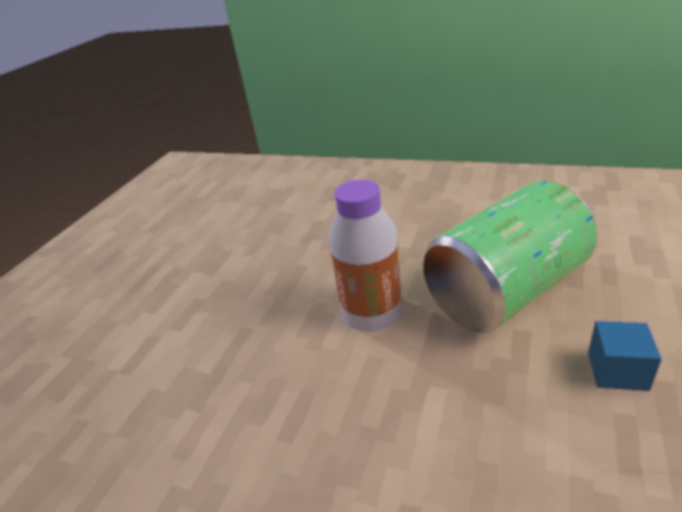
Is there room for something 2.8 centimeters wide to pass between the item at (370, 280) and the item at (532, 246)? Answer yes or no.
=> no
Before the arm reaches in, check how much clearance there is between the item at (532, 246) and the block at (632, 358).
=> 3.9 centimeters
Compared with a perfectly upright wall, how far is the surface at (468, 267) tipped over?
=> 1 deg
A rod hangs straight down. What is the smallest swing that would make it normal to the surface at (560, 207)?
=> 27 deg
